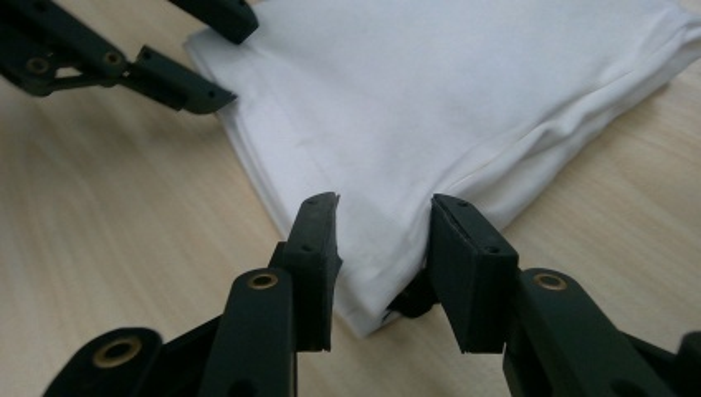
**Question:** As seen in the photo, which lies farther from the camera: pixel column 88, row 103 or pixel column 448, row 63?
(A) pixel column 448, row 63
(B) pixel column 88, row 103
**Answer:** (B) pixel column 88, row 103

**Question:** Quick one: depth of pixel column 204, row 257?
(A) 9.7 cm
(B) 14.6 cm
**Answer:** (B) 14.6 cm

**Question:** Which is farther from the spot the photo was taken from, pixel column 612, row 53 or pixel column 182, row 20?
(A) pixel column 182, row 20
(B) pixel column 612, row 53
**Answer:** (A) pixel column 182, row 20

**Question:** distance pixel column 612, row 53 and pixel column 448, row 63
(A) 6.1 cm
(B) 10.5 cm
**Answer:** (A) 6.1 cm

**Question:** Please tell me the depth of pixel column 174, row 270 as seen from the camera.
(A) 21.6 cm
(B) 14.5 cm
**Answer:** (B) 14.5 cm

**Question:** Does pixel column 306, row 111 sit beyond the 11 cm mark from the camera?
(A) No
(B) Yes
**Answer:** (B) Yes

